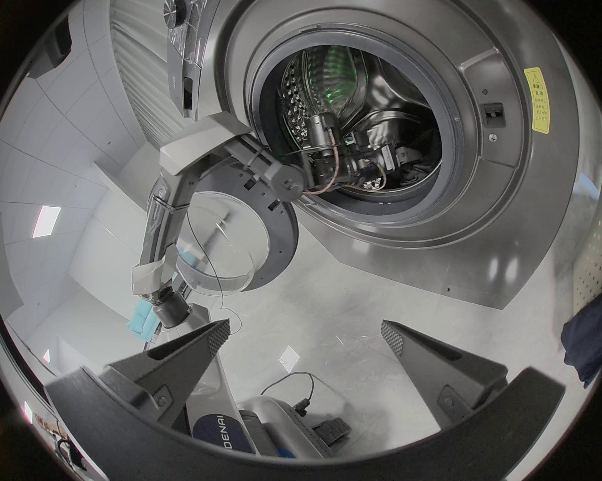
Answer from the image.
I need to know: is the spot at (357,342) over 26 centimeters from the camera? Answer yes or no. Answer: yes
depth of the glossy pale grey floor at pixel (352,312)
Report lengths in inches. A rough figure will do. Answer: 21 inches
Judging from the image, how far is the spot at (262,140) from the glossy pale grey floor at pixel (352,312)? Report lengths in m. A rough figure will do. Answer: 0.58 meters
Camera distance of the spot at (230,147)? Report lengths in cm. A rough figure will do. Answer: 19 centimeters
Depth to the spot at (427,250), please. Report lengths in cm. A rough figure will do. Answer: 26 centimeters
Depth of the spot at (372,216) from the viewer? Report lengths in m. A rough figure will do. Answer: 0.30 meters
